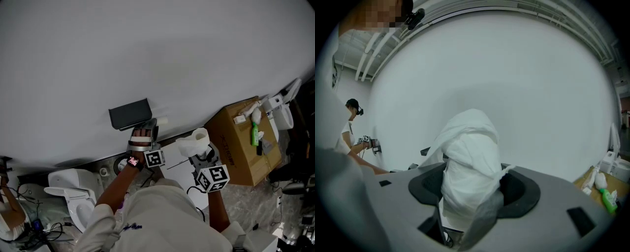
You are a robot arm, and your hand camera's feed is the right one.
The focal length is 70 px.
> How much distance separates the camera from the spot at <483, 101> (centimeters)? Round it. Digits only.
35
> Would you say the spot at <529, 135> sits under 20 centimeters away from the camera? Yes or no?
No
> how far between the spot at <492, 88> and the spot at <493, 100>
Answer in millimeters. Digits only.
68
